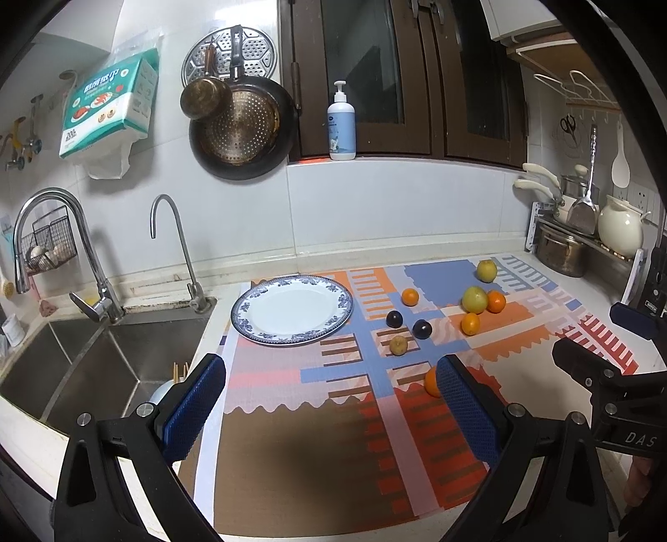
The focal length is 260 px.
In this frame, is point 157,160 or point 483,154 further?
point 483,154

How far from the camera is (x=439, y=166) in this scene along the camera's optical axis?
1.718 feet

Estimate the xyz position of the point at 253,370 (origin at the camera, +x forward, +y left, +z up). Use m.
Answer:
(0.329, 0.106, -0.120)

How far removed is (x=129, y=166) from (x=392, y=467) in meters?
0.689

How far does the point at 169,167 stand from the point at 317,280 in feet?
1.376

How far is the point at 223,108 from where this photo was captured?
1.197 feet

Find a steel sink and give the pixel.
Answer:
[84, 367]

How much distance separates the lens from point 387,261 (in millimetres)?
604

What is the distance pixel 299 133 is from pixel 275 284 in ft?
1.147

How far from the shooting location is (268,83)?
37.2cm

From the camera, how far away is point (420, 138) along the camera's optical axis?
549mm

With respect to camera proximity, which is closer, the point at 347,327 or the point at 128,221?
the point at 347,327

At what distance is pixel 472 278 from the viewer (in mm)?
518

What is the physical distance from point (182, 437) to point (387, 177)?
0.570m

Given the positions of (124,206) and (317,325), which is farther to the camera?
(124,206)

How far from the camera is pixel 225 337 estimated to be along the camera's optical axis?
0.395m

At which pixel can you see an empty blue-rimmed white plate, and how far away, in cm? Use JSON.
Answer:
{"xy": [259, 333], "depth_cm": 38.4}

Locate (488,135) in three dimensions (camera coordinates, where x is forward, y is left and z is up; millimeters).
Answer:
(553, -463, 434)

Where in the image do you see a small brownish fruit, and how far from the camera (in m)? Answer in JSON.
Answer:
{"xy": [398, 345], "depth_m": 0.332}

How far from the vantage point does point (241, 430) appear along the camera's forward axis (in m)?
0.242
